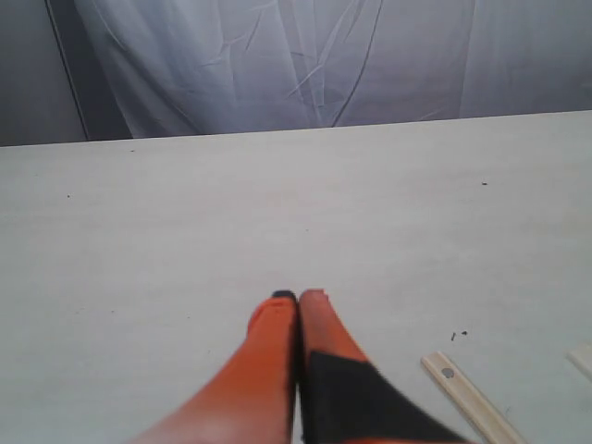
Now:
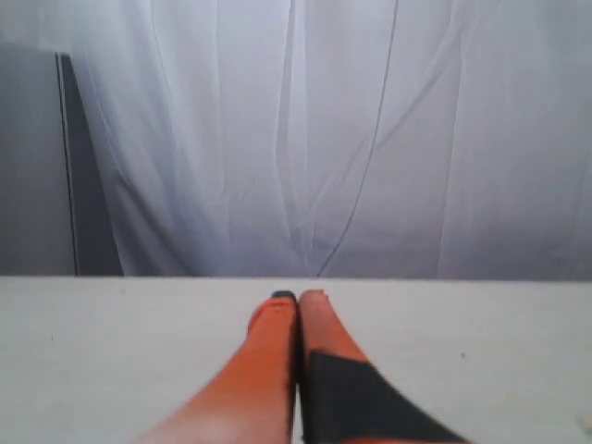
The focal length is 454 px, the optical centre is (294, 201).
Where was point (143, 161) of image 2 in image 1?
[132, 15]
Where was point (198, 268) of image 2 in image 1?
[205, 127]
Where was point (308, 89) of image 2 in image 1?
out of view
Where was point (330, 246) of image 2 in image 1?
[343, 97]
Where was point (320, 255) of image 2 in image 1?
[333, 108]
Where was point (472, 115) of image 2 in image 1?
out of view
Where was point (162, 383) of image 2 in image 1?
[181, 235]
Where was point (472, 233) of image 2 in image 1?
[497, 70]
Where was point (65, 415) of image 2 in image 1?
[90, 268]
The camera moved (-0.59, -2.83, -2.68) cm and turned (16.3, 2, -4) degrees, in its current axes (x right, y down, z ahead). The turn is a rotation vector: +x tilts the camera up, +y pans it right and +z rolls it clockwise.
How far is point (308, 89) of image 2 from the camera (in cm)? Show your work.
Match in image 1: out of view, so can't triangulate
Depth by eye ≈ 77.1 cm
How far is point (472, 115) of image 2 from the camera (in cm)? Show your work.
Match in image 1: out of view, so can't triangulate
Depth by eye ≈ 78.9 cm
